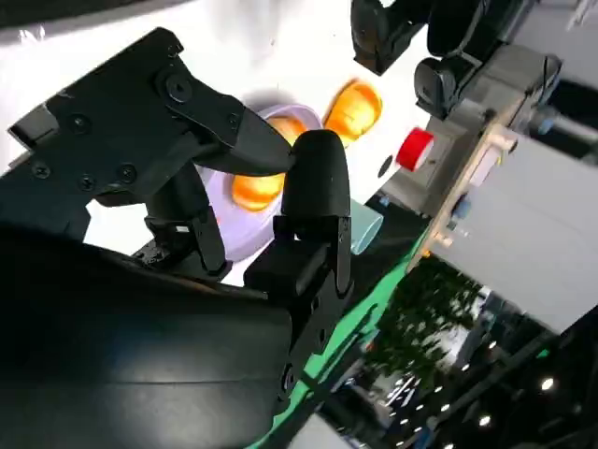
[request] Order pixel (x=263, y=39) and pixel (x=383, y=292) by distance to the camera: which is closest?
[reply] Pixel (x=263, y=39)
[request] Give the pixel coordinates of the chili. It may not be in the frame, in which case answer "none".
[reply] none
